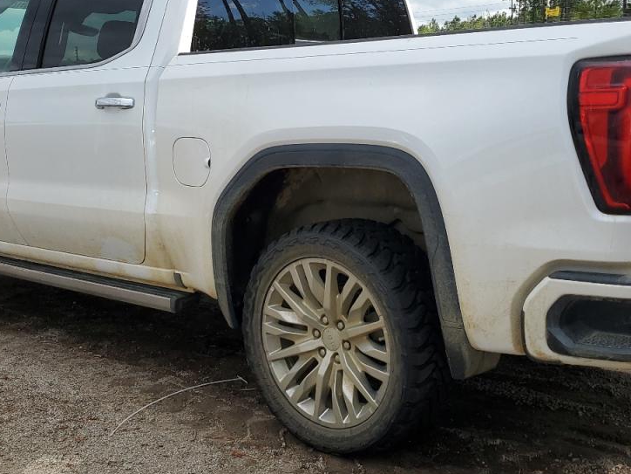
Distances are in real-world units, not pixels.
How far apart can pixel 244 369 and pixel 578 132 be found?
2.27 meters

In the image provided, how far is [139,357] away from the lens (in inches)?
166

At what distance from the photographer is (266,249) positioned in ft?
10.4

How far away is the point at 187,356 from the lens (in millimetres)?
4213

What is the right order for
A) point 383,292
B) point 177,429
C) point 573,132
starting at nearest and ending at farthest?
point 573,132
point 383,292
point 177,429

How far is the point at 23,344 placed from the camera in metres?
4.49

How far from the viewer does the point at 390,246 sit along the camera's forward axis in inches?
110

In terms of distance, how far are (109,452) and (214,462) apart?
434 millimetres

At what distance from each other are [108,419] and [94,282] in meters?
0.73

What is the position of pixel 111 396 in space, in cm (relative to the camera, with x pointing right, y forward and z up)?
(-94, 366, -73)

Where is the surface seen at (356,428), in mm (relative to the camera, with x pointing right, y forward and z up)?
(144, 2880, -684)

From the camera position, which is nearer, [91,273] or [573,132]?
[573,132]

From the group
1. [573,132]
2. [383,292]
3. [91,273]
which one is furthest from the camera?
[91,273]

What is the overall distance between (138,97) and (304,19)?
1118 millimetres

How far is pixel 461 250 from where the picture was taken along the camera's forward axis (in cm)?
252

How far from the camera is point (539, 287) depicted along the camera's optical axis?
237cm

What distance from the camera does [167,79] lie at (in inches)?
131

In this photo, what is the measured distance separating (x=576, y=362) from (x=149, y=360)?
2433 mm

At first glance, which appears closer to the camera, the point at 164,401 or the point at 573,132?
the point at 573,132

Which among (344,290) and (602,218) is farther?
(344,290)

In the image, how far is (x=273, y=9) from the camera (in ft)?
12.9

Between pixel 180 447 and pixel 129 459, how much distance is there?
0.21 meters

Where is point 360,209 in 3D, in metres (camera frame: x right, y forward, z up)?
(0.18, 3.16, 0.11)
